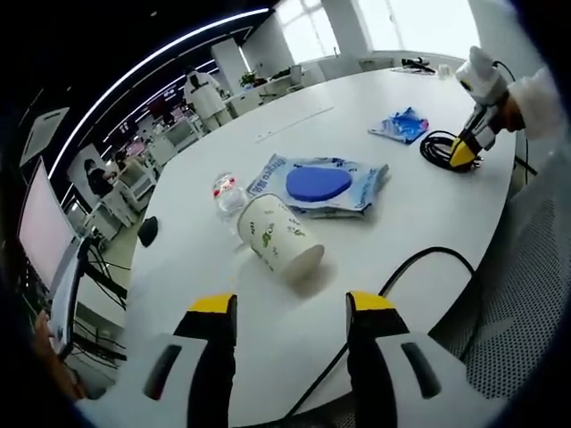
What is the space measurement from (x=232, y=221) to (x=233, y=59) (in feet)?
20.101

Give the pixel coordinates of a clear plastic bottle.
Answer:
(225, 194)

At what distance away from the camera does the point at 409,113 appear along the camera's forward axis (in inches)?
13.31

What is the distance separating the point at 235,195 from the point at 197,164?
45.3 centimetres

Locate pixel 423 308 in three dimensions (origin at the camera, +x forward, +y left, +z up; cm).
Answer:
(12.8, -12.4, -9.1)

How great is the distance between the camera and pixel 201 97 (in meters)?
2.027

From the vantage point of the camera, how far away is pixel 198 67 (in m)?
3.745

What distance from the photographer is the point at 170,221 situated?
0.394 meters

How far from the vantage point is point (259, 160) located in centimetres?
43.8

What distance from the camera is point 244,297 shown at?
20.3cm

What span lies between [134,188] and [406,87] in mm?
3052

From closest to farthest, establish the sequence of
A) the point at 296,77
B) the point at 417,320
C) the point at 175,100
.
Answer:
the point at 417,320 → the point at 175,100 → the point at 296,77

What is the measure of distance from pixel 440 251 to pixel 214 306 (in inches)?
8.52

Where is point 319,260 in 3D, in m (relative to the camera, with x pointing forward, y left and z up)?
(0.196, -0.030, -0.052)

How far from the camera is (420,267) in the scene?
15.7cm

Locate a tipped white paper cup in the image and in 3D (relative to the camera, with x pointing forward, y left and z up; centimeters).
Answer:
(278, 239), at (17.2, 1.2, -2.5)

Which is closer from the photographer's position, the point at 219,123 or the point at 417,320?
the point at 417,320

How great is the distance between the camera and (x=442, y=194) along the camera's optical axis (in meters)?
0.201

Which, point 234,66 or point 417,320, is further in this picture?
point 234,66
